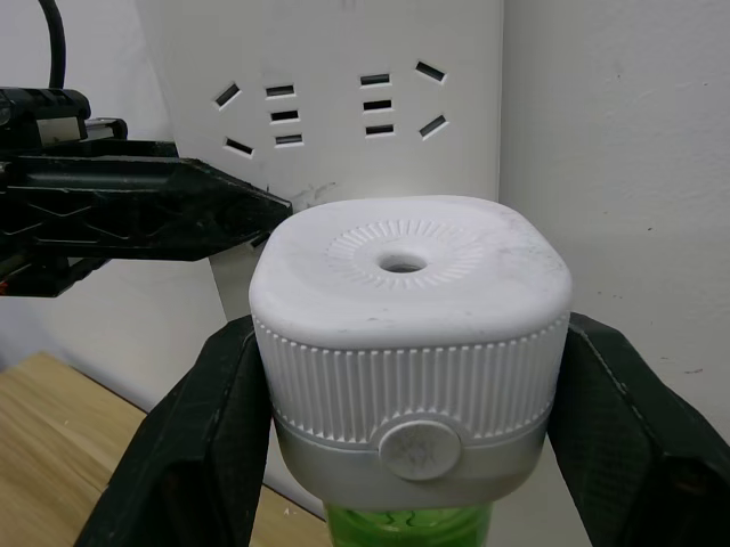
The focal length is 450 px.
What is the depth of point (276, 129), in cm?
11.8
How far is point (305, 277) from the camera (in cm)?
7.7
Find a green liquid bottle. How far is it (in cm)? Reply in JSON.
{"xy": [427, 527], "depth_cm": 8.6}
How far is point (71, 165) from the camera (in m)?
0.115
